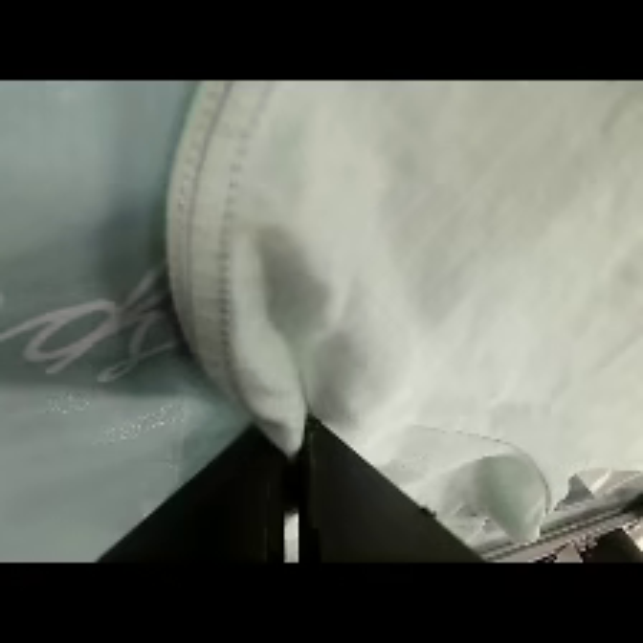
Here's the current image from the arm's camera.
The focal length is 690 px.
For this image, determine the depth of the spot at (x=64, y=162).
Approximately 9.5 cm.
